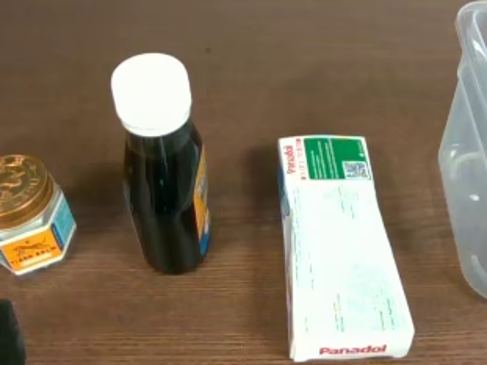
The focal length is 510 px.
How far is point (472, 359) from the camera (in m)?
0.233
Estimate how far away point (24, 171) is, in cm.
24.0
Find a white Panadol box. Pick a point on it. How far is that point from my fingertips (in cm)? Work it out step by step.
Where the fingertips would meet: at (268, 325), depth ≈ 9.5 cm
White Panadol box: at (349, 310), depth ≈ 22.0 cm
Ahead = object depth − fingertip depth = 22.0 − 9.5 = 12.5 cm
Right of the fingertips ≈ 3.4 cm
Down from the fingertips ≈ 3.8 cm
Total distance = √(ahead² + right² + down²) = √(12.5² + 3.4² + 3.8²) = 13.5 cm
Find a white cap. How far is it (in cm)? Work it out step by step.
Position in the image: (151, 86)
Edges: (115, 100), (190, 89)
Size in pixels = √((190 − 115)² + (100 − 89)²) = 76 px
True size ≈ 2.9 cm
Depth = focal length × true size / size in pixels = 510 × 2.9 / 76 = 19.5 cm
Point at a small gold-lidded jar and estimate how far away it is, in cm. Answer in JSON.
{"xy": [14, 204], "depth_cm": 22.9}
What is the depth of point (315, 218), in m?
0.253
